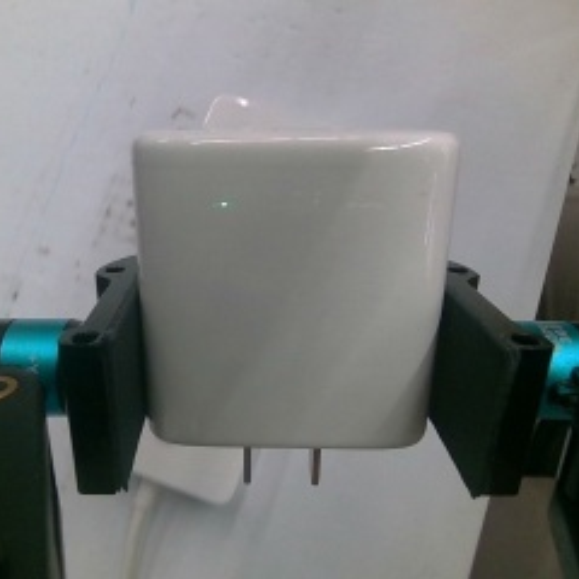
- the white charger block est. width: 5 cm
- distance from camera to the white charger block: 8 cm
